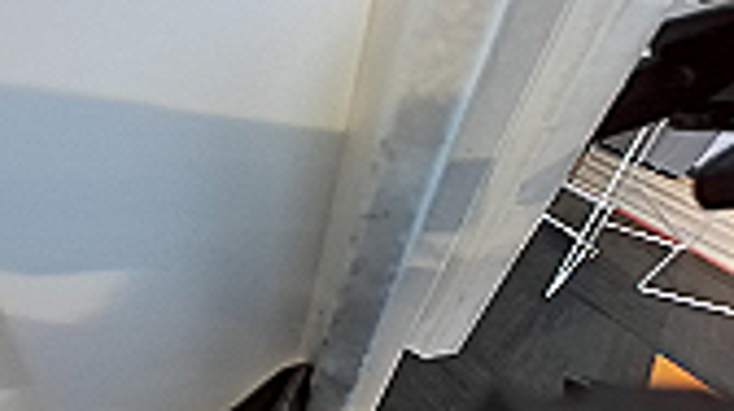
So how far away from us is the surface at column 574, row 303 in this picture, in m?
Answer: 1.579 metres
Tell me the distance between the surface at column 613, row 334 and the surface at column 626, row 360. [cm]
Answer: 11.2 centimetres
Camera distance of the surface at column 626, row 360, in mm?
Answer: 1395 millimetres
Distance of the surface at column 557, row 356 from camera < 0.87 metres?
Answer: nope
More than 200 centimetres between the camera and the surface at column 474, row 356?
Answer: nope
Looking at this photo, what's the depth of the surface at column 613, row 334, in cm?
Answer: 148.3 centimetres
